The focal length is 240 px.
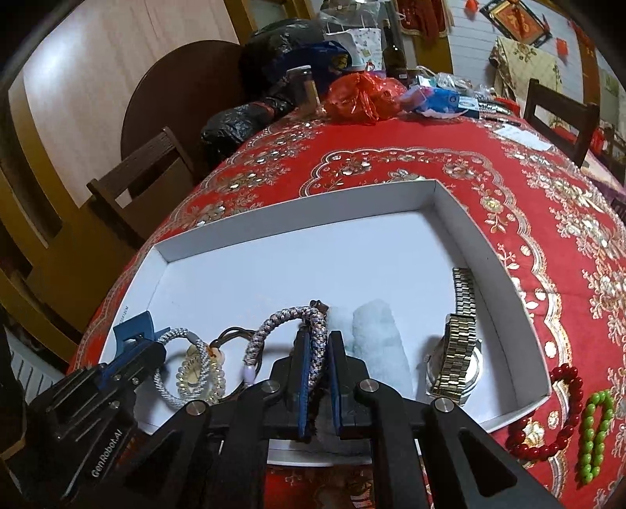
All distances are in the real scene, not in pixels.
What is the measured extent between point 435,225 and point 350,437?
0.201m

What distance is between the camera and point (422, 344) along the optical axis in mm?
140

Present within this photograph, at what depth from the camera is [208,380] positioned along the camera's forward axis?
0.484ft

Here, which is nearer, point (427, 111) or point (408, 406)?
point (408, 406)

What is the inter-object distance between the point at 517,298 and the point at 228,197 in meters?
0.394

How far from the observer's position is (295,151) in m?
0.431

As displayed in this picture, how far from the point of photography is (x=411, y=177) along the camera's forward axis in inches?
10.82

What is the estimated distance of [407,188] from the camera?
0.690ft

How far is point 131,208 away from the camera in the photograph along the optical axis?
1.854 ft

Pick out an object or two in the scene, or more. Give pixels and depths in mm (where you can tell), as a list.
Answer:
- green bead bracelet [594, 435]
- worktop [430, 165]: 287 mm
- red bead bracelet [548, 442]
- clear coil hair tie [203, 377]
- gold metal watch [457, 352]: 108 mm
- pale folded cloth [379, 336]: 117 mm

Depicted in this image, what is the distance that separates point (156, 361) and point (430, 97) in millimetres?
661

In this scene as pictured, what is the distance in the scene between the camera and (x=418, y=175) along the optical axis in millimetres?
273

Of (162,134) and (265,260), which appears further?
(162,134)

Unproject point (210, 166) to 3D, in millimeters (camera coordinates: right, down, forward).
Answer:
(-381, -405, 756)

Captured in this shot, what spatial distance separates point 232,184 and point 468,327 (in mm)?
421

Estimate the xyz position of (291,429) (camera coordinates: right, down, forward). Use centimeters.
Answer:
(-0.7, 4.5, 6.2)

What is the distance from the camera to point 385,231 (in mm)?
214

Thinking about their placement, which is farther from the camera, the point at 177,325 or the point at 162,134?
the point at 162,134
